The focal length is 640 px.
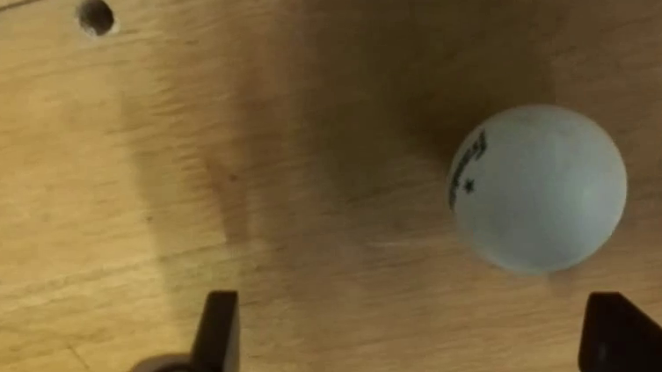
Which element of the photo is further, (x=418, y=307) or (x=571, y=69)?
(x=418, y=307)

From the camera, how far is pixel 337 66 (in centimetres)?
17.2

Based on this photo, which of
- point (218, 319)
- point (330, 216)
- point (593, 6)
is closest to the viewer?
point (218, 319)

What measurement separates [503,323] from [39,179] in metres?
0.144

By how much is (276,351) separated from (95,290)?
6.0 centimetres

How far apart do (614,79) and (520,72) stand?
0.078ft

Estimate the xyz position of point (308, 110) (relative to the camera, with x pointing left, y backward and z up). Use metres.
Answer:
(0.006, -0.175, 0.020)

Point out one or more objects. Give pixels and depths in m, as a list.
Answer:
- white ball (539, 188): 0.140 m

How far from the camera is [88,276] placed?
0.638ft

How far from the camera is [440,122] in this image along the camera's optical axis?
0.176 meters

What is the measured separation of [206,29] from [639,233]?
0.430 feet

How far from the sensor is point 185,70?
173 millimetres

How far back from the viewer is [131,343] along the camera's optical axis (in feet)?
0.664

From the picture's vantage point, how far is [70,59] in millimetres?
172

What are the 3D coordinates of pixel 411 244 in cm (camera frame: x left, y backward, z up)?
(-2.3, -18.8, -1.7)

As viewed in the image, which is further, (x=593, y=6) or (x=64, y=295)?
(x=64, y=295)

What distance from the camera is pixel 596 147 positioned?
0.468ft

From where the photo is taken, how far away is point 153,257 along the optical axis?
19.2 cm
